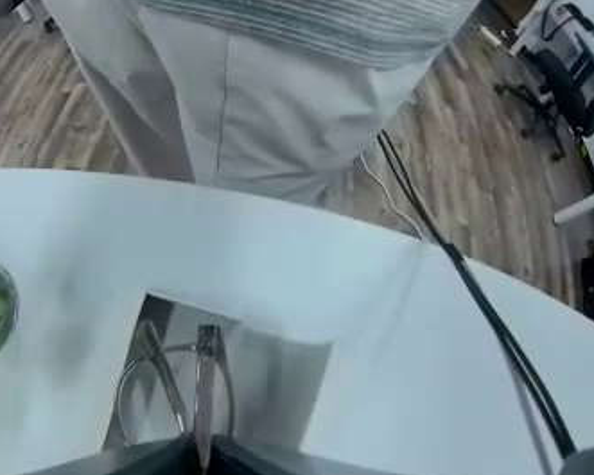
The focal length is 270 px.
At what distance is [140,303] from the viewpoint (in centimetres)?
12.9

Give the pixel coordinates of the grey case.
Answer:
[277, 371]

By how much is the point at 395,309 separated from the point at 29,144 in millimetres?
1592

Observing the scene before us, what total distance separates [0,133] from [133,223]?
1.702 m

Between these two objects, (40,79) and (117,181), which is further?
(40,79)

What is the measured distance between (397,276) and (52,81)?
6.181 feet

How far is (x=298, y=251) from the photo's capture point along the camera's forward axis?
0.542ft

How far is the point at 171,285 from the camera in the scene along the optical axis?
0.138m

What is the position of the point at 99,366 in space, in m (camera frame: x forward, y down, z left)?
(0.109, 0.069, 0.105)

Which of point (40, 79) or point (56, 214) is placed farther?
point (40, 79)

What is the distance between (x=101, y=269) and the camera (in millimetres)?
129

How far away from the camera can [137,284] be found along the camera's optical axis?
5.21 inches

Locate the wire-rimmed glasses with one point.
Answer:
[171, 391]

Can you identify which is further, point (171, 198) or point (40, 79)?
point (40, 79)

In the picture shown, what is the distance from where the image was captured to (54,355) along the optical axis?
102 millimetres

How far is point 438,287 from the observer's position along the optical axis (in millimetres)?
183

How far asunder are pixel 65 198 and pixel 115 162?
1059 mm

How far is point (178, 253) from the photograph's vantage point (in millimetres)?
145

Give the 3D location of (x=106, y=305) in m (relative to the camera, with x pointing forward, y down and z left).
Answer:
(0.123, 0.035, 0.105)

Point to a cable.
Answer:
(485, 310)
